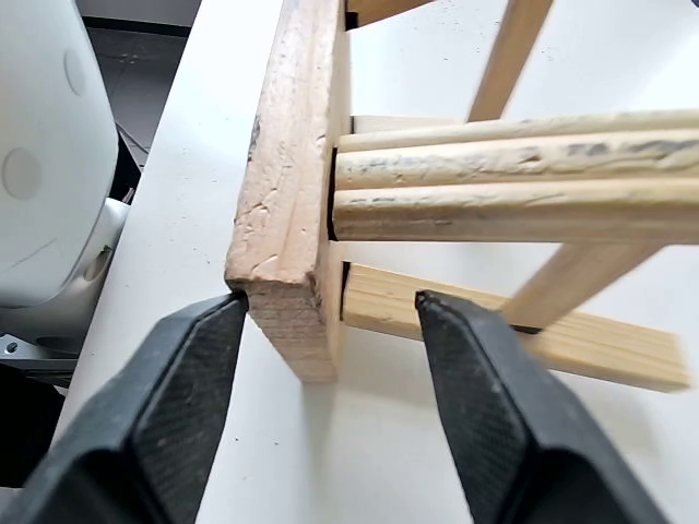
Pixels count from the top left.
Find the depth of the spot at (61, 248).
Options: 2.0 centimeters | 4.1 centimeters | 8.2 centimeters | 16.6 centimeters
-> 16.6 centimeters
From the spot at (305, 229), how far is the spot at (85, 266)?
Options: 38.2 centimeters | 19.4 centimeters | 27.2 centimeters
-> 19.4 centimeters
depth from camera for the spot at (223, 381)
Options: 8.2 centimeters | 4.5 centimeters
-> 8.2 centimeters
